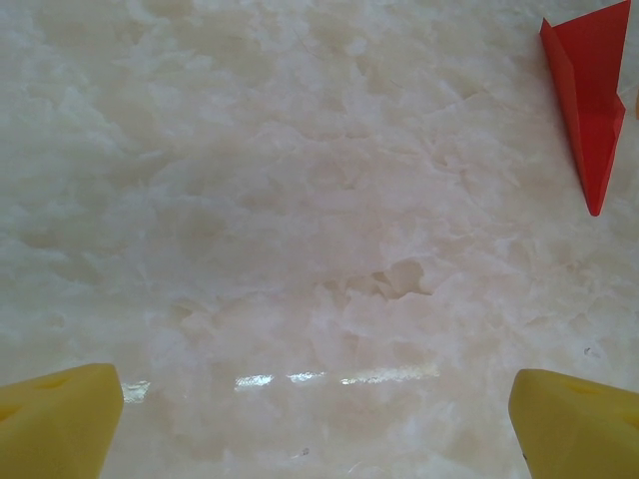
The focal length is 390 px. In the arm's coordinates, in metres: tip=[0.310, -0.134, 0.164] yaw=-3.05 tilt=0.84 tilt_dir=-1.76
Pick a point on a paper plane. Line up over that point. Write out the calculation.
Paper plane: at (589, 100)
Spot straight below the gripper: (238, 384)
Offset right in the image ≈ 0.295 m
Offset up in the image ≈ 0.246 m
Image right, in the arm's axes = (cos(yaw), sin(yaw)) = (cos(-3.05), sin(-3.05)) = (-0.996, -0.091)
Image up, in the arm's axes = (-sin(yaw), cos(yaw)) = (0.091, -0.996)
Move = offset right × image right + offset up × image up = 0.295 × (-0.996, -0.091) + 0.246 × (0.091, -0.996) = (-0.271, -0.272) m
Goal = tip + move = (0.310, -0.134) + (-0.271, -0.272) = (0.039, -0.406) m
Distance to move = √((-0.271)² + (-0.272)²) = 0.384 m
Lined up already (within 0.02 m)? 0.384 ≥ 0.02, so no
